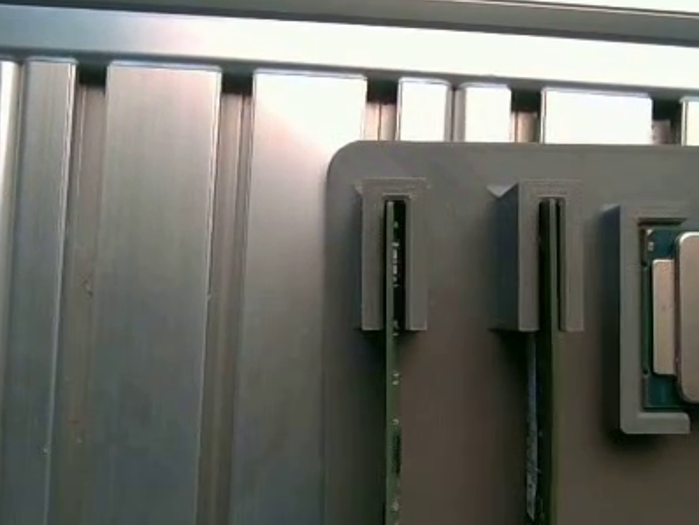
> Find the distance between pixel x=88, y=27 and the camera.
approx. 19 cm
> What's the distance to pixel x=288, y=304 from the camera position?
approx. 19 cm
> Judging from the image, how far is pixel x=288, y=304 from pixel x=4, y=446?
approx. 9 cm
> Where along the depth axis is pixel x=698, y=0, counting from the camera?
approx. 20 cm
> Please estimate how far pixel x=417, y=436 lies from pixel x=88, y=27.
approx. 14 cm
